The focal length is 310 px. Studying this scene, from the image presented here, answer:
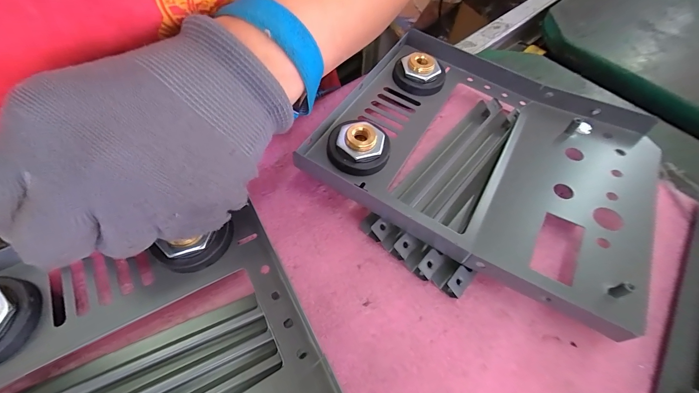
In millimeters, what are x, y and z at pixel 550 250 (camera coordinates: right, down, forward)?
(120, 32, 186)

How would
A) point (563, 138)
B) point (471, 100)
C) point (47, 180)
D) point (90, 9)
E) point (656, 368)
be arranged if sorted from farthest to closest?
point (471, 100)
point (563, 138)
point (656, 368)
point (90, 9)
point (47, 180)

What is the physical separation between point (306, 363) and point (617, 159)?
0.737 feet

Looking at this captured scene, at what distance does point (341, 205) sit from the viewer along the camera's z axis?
0.192m

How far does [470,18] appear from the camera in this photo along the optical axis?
1079 millimetres

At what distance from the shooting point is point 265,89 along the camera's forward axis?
140 mm

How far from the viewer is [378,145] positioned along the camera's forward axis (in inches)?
7.30

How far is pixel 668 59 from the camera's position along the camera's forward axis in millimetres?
337

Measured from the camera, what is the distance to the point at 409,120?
0.214 metres

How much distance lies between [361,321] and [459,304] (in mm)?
52

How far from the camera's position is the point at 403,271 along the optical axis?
171 mm

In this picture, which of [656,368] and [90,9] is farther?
[656,368]

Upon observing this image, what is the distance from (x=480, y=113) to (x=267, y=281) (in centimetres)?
19.7

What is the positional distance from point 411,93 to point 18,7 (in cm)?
20.3

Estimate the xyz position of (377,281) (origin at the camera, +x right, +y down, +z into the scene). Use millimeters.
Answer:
(15, 46, 168)

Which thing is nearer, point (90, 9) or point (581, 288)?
point (90, 9)

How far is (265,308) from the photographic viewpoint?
0.472 feet

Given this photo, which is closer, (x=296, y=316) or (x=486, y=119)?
(x=296, y=316)

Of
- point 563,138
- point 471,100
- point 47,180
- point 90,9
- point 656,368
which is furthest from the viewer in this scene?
point 471,100

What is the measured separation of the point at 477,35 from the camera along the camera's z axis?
0.316 metres

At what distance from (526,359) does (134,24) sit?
240mm

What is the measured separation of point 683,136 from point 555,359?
0.239 meters

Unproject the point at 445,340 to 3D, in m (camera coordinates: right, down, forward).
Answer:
(0.047, 0.071, 0.153)
